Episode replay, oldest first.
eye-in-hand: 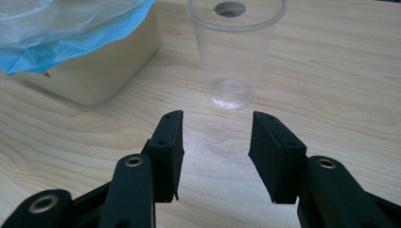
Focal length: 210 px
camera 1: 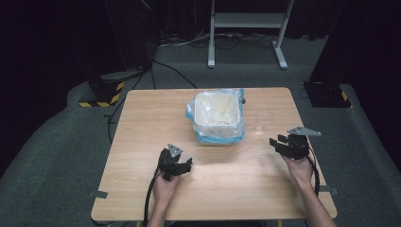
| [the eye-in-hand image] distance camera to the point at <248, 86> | 17.8 centimetres |
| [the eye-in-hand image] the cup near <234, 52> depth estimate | 14.3 centimetres |
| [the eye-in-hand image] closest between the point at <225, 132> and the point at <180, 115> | The point at <180, 115> |
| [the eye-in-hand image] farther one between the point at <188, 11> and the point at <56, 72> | The point at <56, 72> |
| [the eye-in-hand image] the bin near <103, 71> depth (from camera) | 20.0 centimetres |
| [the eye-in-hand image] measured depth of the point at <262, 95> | 21.3 centimetres |
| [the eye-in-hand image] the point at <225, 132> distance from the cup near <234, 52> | 7.6 centimetres |
